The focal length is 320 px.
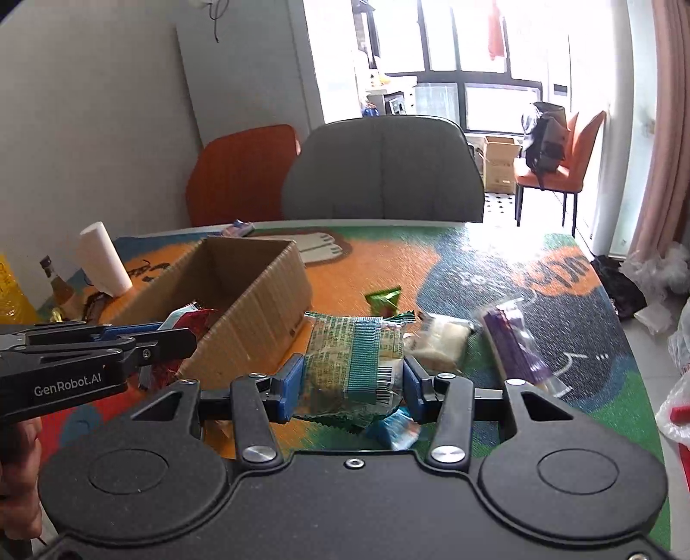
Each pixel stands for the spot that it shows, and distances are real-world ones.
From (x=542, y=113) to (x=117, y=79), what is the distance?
1981mm

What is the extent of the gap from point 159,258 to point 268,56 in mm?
727

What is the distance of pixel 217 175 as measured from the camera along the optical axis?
3.185ft

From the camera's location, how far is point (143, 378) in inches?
6.18

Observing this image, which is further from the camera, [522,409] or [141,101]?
[141,101]

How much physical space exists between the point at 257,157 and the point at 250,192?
0.387 feet

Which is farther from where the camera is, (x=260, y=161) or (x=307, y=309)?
(x=260, y=161)

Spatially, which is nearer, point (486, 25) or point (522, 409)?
point (522, 409)

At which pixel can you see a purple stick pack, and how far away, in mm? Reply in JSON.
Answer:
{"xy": [518, 348], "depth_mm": 268}

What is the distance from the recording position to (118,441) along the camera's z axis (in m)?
0.050

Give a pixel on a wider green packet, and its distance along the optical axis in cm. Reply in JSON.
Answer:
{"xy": [352, 362], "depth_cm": 12.9}

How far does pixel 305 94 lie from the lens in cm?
88.1

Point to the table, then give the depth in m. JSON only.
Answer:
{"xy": [431, 266], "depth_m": 0.447}

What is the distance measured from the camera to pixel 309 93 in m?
0.879

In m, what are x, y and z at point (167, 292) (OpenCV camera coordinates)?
(-0.229, 0.009, 0.348)

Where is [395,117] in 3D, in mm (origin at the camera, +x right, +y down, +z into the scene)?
(98, -409, 703)

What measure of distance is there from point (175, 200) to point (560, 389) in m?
1.236

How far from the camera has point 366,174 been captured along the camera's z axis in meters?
0.743

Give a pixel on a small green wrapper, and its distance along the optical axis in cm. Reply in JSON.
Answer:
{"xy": [384, 299], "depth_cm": 36.2}

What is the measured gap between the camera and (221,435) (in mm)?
259

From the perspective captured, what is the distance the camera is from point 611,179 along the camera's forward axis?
1.268m
